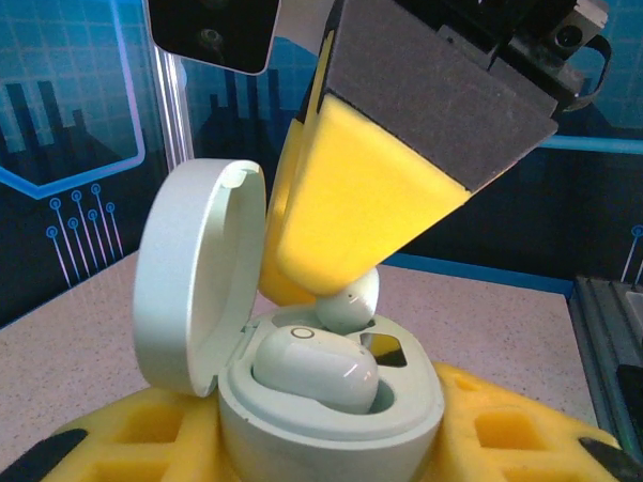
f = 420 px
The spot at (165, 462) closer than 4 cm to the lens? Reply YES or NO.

NO

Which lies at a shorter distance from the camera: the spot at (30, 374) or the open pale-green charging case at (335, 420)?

the open pale-green charging case at (335, 420)

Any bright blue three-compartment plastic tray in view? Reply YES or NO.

NO

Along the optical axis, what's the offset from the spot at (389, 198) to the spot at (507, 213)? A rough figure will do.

around 57 cm

